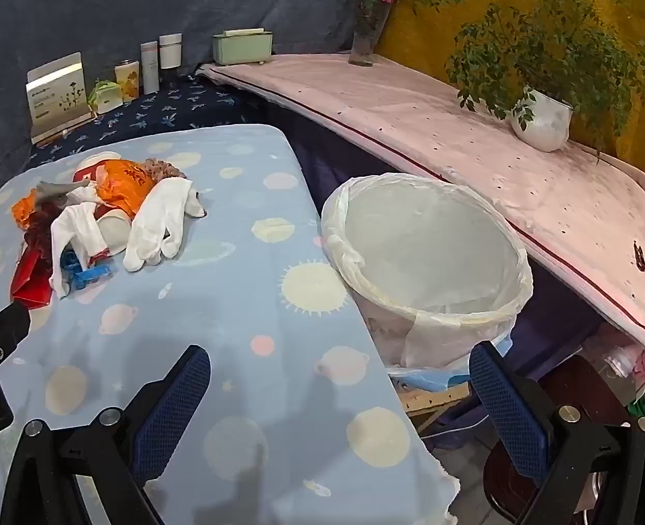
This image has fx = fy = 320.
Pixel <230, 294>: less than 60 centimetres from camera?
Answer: yes
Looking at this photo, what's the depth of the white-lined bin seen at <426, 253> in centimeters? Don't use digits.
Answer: forty-nine centimetres
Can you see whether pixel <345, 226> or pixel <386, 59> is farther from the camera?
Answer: pixel <386, 59>
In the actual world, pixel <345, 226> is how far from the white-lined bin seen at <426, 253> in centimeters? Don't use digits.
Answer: seventeen centimetres
